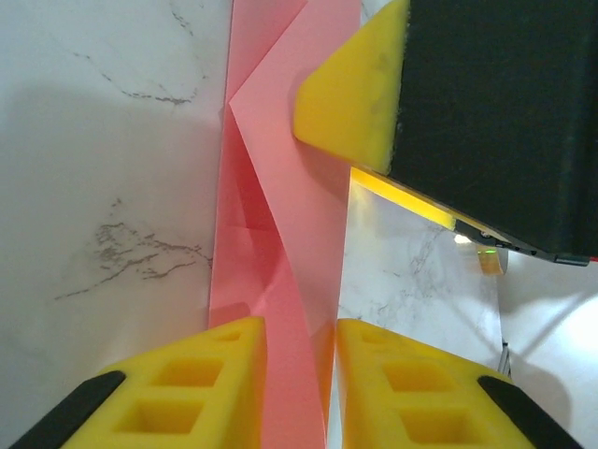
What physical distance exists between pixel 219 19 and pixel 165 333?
89 millimetres

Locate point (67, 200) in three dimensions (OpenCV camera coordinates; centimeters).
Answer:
(-4.5, -0.4, 7.0)

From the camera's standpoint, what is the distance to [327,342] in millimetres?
102

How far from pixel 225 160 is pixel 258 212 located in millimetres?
18

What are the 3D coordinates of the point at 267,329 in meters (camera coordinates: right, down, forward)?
(-0.009, 0.031, 0.108)

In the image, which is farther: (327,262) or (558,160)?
(327,262)

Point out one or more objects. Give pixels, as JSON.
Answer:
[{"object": "paper plane", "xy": [280, 234]}]

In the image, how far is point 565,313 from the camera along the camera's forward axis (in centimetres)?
53.3

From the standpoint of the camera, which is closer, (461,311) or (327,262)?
(327,262)

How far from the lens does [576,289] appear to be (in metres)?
0.521

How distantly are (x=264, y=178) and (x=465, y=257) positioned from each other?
1.086 ft

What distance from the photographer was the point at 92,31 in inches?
3.01

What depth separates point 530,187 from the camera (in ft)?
0.208

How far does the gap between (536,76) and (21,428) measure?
0.108 m

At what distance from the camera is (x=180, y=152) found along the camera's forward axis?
0.093m

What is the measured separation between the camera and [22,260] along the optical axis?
64 millimetres

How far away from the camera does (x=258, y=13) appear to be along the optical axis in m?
0.117

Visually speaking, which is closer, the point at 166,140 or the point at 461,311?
the point at 166,140
